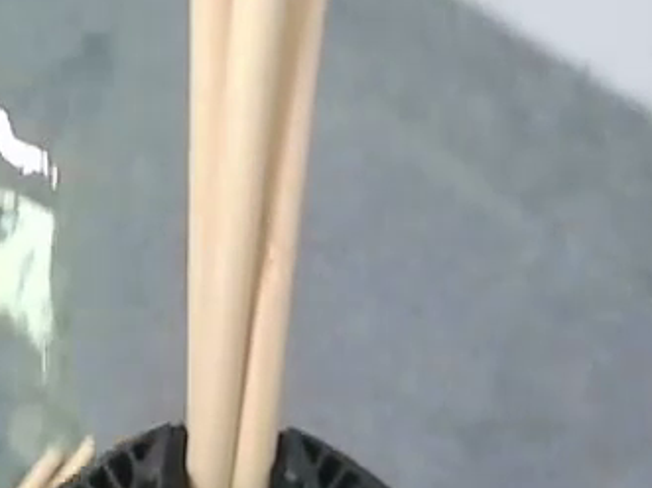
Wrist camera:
- Which one is more in the foreground, pixel (459, 355) or pixel (607, 142)?
- Pixel (459, 355) is closer to the camera.
- depth of pixel (613, 63)
- The depth is 0.384m.
- Tell which is farther away: pixel (489, 138) or pixel (532, 483).
- Pixel (489, 138), by depth.
- From this vantage point, how far off is pixel (522, 162)?
- Roughly 0.354m from the viewpoint.
